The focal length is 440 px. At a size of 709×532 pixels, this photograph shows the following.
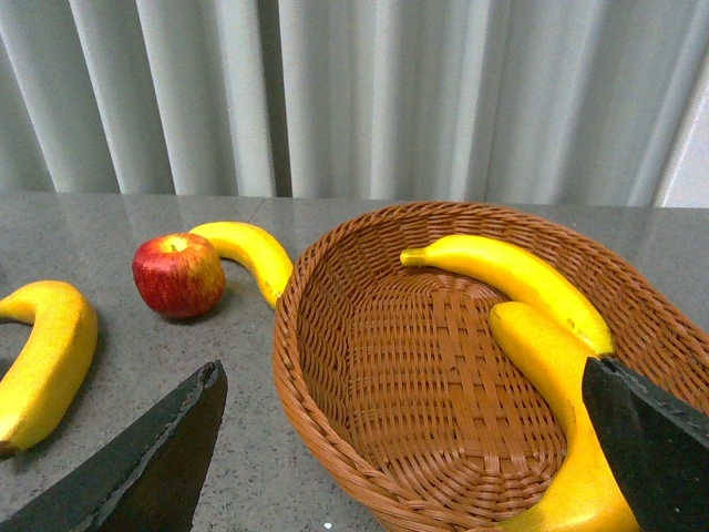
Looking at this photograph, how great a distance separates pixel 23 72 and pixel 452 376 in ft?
2.141

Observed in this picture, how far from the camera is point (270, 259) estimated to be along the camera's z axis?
40.1 cm

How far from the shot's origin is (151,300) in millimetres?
356

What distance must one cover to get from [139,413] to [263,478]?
10.0 centimetres

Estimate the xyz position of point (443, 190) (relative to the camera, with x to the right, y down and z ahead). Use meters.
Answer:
(0.131, -0.121, 0.656)

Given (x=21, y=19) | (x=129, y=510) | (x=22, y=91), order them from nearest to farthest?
(x=129, y=510) < (x=21, y=19) < (x=22, y=91)

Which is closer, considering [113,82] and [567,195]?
[113,82]

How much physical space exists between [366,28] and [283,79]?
12.2 cm

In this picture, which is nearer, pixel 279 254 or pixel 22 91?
pixel 279 254

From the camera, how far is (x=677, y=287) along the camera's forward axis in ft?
1.413

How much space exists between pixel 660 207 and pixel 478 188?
254 millimetres

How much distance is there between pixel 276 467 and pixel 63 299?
0.218 metres

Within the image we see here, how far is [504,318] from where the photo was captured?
31.8 cm

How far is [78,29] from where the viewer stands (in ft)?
1.740

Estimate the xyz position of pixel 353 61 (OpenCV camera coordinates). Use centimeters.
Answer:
(-0.2, -27.4, 57.3)

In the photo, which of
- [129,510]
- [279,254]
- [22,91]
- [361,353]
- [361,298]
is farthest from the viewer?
[22,91]

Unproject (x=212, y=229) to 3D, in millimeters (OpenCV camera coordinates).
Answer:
(-148, -43, 456)

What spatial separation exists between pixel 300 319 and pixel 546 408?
166 millimetres

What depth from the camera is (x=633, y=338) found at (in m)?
0.301

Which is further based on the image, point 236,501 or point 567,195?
point 567,195

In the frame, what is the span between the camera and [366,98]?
0.586 meters

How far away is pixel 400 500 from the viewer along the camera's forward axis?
0.166 meters

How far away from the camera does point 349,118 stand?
2.013ft
